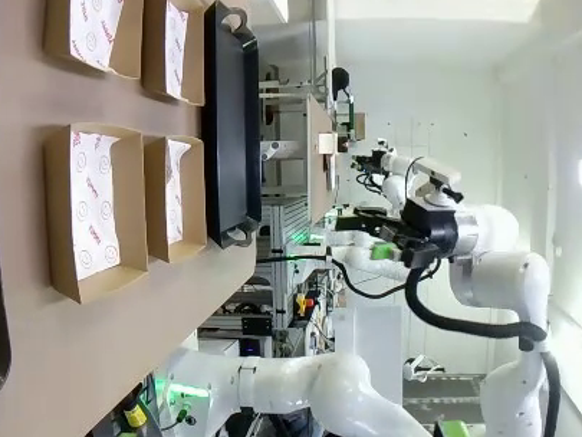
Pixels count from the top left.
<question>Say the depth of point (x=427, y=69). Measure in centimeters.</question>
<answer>Roughly 471.4 centimeters.</answer>
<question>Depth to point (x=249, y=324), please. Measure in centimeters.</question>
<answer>About 271.4 centimeters.</answer>
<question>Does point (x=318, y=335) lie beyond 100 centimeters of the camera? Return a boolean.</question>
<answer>true</answer>
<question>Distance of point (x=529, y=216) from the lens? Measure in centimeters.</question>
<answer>About 423.0 centimeters from the camera.</answer>
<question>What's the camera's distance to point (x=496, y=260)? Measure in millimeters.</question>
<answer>786 millimeters or so.</answer>
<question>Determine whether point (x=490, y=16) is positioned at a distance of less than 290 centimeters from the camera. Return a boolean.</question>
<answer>false</answer>
